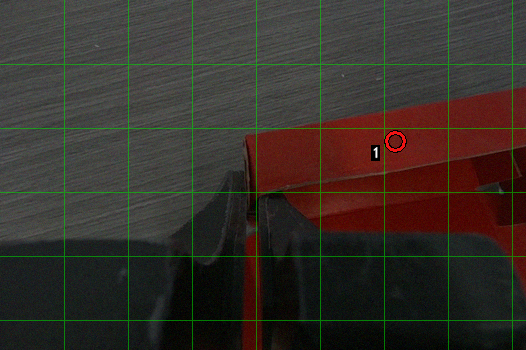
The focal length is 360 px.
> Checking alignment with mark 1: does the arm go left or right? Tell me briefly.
Pretty sure it's right.
